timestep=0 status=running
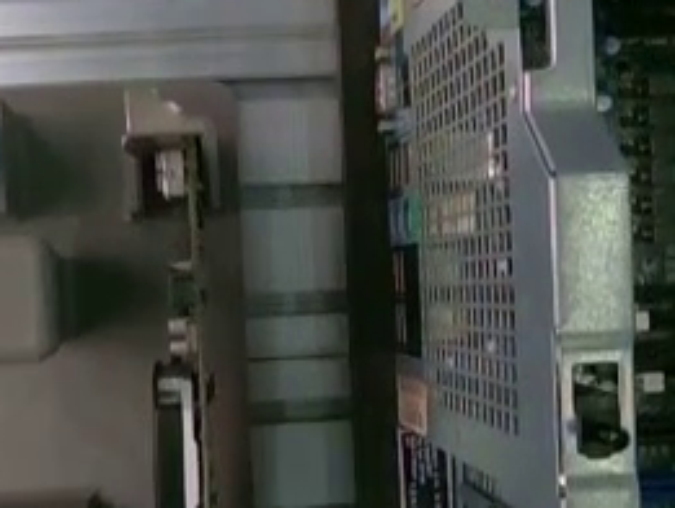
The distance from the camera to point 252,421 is 38 cm.
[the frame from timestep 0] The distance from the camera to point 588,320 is 22 cm.
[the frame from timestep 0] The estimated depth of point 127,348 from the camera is 36 cm.
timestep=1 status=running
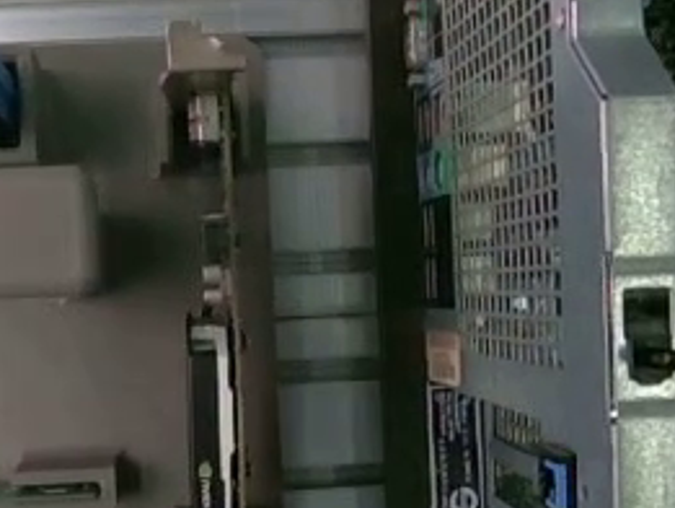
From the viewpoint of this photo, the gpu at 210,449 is 29 cm away.
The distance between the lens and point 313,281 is 38 cm.
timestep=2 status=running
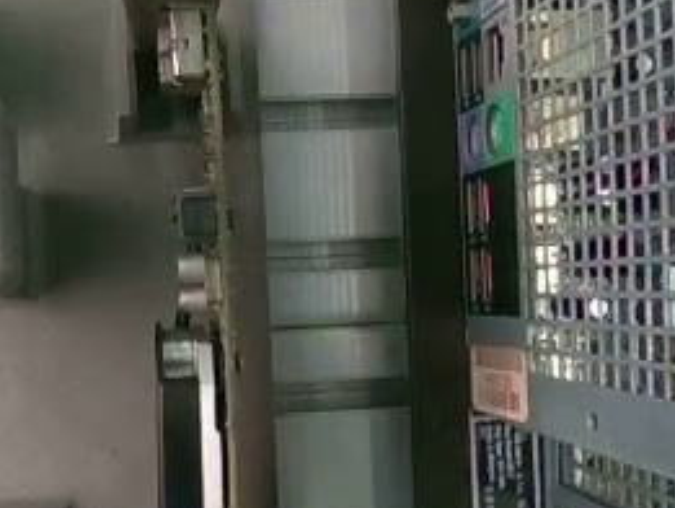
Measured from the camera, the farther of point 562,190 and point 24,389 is point 24,389.
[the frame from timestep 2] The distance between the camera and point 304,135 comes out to 29 cm.
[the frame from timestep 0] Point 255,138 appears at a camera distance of 38 cm.
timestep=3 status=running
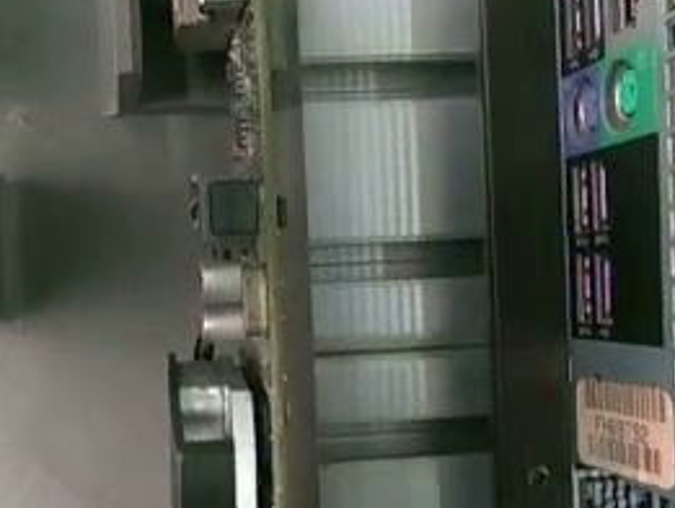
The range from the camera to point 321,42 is 23 cm.
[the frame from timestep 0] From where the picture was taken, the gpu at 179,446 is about 29 cm away.
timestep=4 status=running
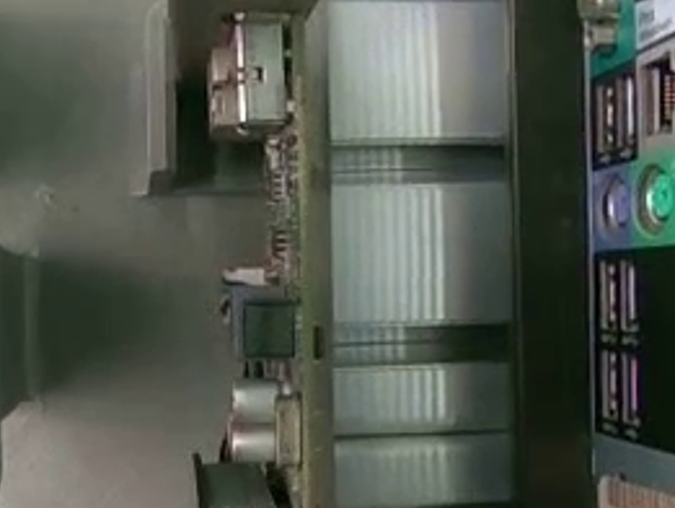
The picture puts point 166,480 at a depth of 21 cm.
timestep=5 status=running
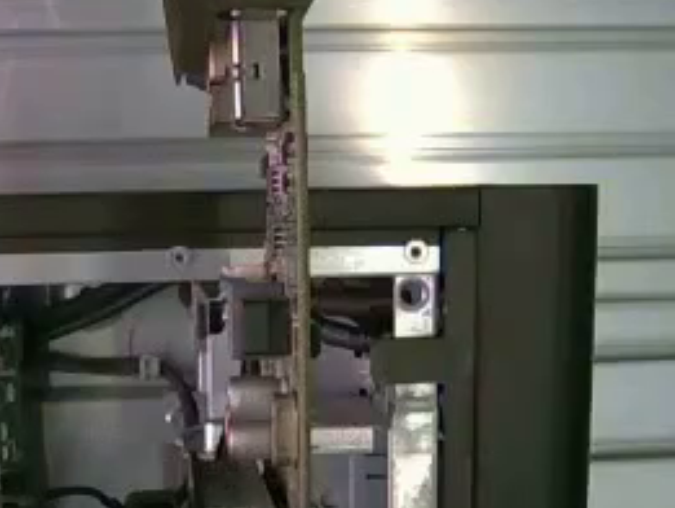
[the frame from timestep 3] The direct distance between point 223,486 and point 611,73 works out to 11 cm.
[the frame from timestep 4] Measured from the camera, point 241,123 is 14 cm away.
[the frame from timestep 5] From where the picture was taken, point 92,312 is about 33 cm away.
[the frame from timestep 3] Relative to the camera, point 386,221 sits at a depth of 23 cm.
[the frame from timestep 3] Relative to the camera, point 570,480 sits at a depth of 22 cm.
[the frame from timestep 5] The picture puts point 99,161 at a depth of 34 cm.
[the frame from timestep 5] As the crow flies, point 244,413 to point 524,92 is 24 cm.
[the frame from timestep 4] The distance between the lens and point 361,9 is 23 cm.
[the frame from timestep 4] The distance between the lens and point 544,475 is 22 cm.
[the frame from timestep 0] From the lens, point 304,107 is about 38 cm away.
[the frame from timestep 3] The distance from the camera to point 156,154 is 22 cm.
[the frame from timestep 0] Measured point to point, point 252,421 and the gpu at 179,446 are 9 cm apart.
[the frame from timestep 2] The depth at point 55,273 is 27 cm.
